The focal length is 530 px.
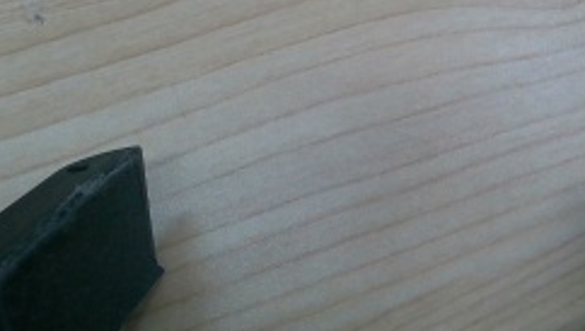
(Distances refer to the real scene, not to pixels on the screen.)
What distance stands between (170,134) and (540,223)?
3.03 inches

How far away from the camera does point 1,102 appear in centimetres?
11.9

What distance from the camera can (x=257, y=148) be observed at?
0.360 feet

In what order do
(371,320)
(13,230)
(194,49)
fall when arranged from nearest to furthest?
(13,230)
(371,320)
(194,49)

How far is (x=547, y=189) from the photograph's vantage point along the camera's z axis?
0.329 feet

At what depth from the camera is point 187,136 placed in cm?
11.2

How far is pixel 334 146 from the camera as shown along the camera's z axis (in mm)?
108

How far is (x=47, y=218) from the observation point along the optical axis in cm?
6.7

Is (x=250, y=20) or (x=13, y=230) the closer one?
(x=13, y=230)

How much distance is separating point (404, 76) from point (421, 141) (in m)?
0.016

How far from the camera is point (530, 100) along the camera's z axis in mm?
108

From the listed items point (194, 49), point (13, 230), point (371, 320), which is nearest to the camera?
point (13, 230)

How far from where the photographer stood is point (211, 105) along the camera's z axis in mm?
115

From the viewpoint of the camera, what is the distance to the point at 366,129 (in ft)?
0.358

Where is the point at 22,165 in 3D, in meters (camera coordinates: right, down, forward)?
(-0.054, 0.000, 0.113)

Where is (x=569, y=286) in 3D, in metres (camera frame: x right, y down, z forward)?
(0.051, 0.023, 0.092)

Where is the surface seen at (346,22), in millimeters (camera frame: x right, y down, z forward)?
(13, -33, 120)

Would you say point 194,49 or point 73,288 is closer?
point 73,288

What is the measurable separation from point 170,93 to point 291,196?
1.42 inches

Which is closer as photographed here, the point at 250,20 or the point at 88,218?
the point at 88,218

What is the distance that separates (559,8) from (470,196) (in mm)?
54
